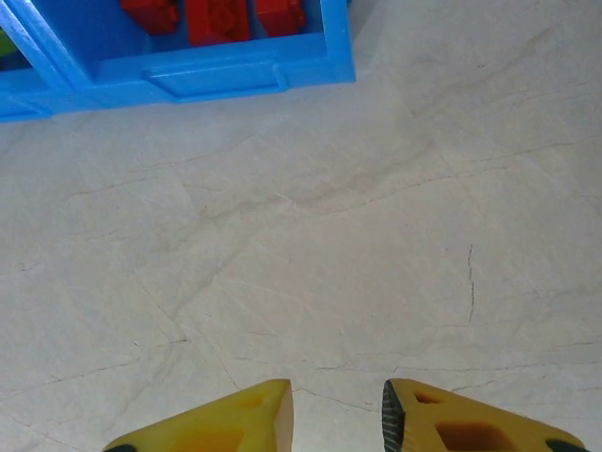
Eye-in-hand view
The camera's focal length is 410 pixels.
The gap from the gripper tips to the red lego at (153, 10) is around 10.3 in.
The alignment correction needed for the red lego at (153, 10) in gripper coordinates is 4.4 in left and 3.6 in up.
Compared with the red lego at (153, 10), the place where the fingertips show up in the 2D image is lower.
